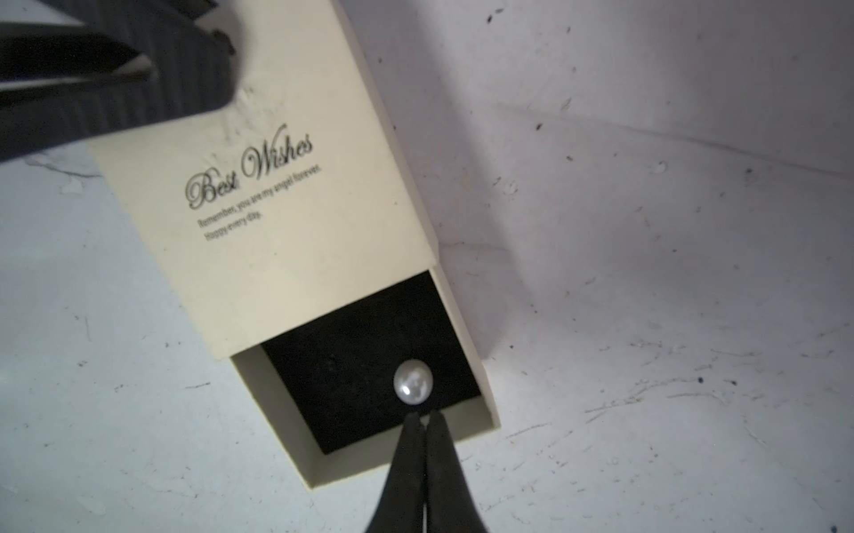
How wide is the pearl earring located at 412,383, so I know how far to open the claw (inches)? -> 0.6 inches
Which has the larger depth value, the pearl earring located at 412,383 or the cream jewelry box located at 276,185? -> The pearl earring
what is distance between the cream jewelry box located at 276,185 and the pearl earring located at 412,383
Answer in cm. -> 7.7 centimeters
